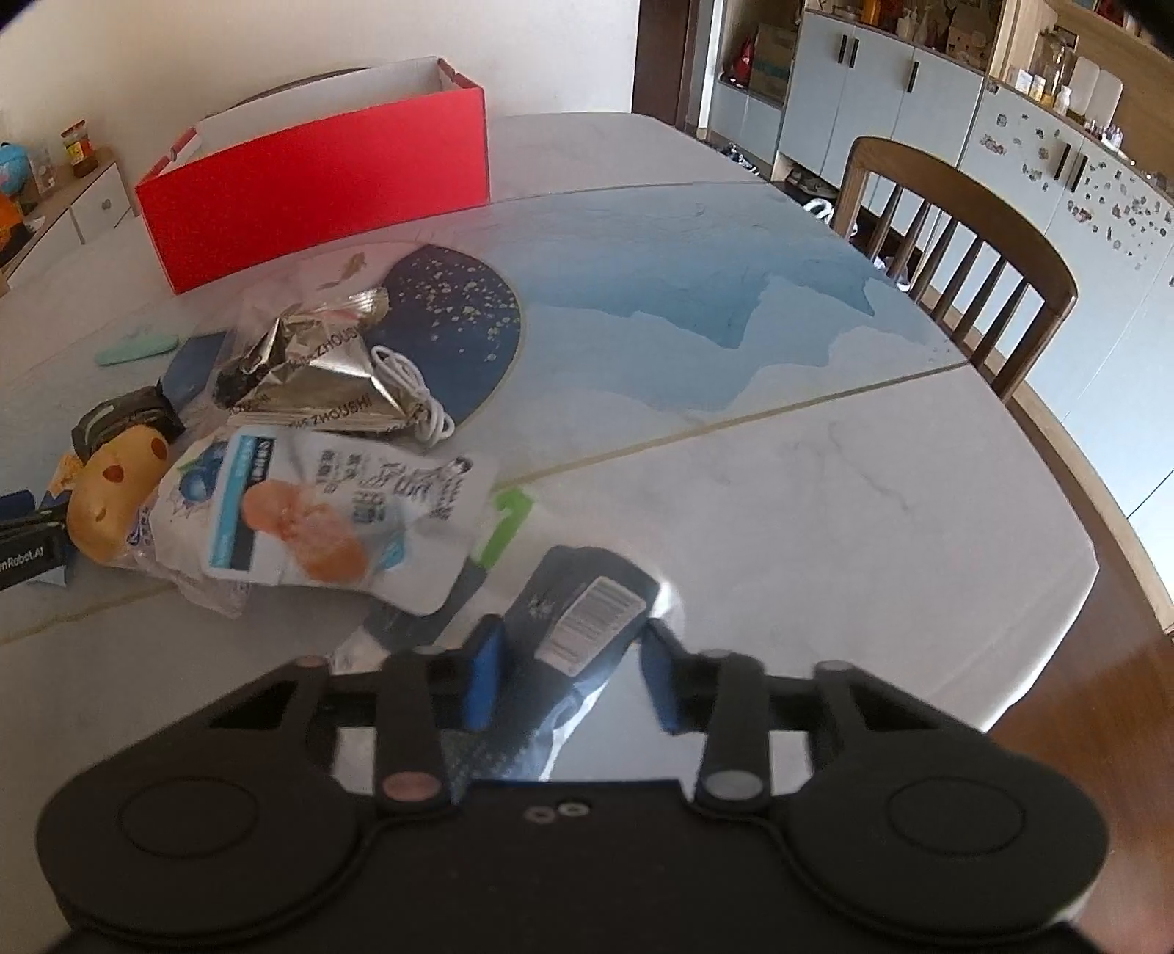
Q1. Which of the white snack bag near (307,508) or the barcode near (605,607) could be photographed in full against the smaller backdrop?
A1. The barcode

Q2. Poking the red box near (312,164) so it moves away from the image's vertical centre line: left or right side?
A2. Right

Q3. Which side should I shove the white snack bag near (307,508) from, right or left, so it slides out of the frame across the closer side edge?
A3. Right

Q4. Claim one: the barcode is longer than the white snack bag near (307,508). Claim two: the barcode is shorter than the white snack bag near (307,508). Which one can be accepted, claim two or claim one?
A4. Claim two

